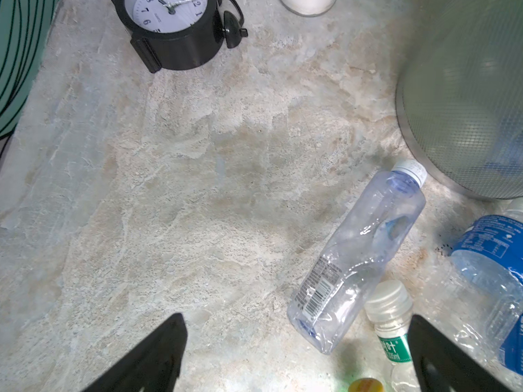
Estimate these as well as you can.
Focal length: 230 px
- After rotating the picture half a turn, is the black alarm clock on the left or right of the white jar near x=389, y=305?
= right
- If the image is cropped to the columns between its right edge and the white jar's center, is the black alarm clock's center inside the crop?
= no
